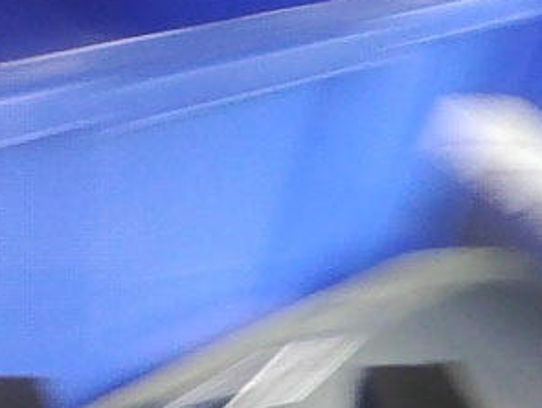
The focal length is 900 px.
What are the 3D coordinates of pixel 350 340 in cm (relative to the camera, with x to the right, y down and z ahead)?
(3.5, 6.1, 41.1)

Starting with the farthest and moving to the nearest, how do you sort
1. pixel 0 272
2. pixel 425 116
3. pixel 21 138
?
pixel 425 116 > pixel 0 272 > pixel 21 138

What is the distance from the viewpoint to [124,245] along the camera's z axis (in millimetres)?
308

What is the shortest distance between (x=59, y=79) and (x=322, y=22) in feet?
0.314

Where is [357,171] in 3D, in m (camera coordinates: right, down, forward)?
(0.035, -0.013, 0.374)

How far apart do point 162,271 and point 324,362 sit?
0.335ft

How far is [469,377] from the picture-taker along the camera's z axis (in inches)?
16.12

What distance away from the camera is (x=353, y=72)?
331mm

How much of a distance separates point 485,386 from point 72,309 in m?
0.193

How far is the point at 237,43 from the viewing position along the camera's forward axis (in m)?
0.275

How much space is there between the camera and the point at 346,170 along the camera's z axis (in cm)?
36.8

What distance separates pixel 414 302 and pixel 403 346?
0.029 m

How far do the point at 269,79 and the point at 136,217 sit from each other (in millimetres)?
65

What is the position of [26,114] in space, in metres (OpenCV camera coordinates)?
(-0.065, -0.024, 0.238)

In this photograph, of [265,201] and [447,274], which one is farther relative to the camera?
[447,274]

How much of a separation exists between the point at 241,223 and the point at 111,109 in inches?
3.91

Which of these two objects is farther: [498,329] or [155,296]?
[498,329]

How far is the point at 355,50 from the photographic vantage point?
30.4 centimetres

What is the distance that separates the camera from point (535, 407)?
0.403 meters

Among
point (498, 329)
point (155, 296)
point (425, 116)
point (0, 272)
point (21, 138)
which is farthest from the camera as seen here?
point (498, 329)

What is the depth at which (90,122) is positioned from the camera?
0.845ft

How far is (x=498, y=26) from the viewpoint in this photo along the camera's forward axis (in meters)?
0.355

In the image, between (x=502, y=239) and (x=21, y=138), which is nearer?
(x=21, y=138)
